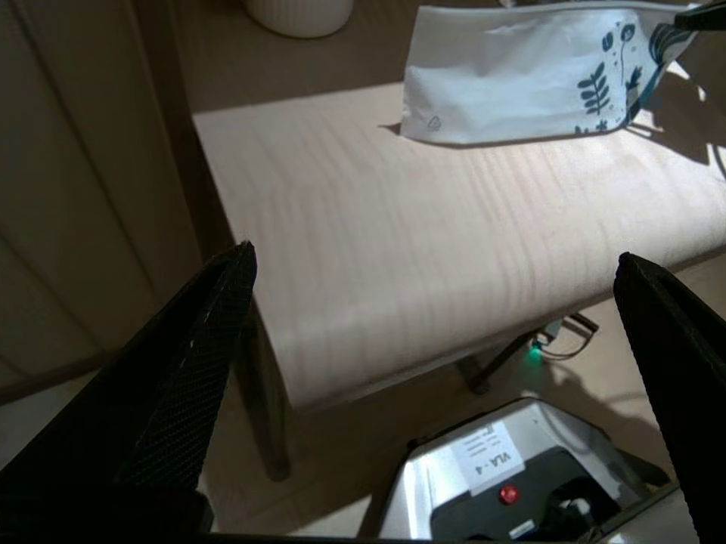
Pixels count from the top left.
Prompt: how far away is point 290,163 from the table located at 442,226
Response: 10.8 cm

Prompt: how far away is point 492,243 from point 408,420
Response: 77.3 cm

Prompt: how far away is point 671,32 from point 409,94
Response: 21.0 cm

